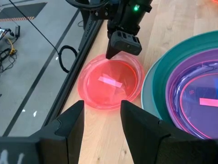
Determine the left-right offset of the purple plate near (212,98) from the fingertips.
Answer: Right: 18.9 cm
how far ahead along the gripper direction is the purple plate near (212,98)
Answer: 12.0 cm
